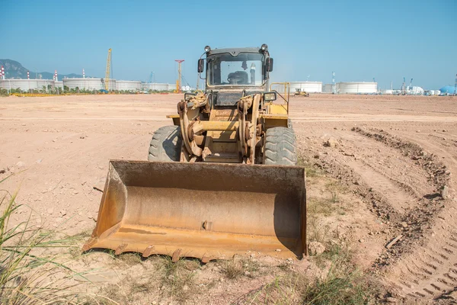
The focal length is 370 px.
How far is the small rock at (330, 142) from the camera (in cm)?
1007.8
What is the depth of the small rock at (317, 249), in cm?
400.4
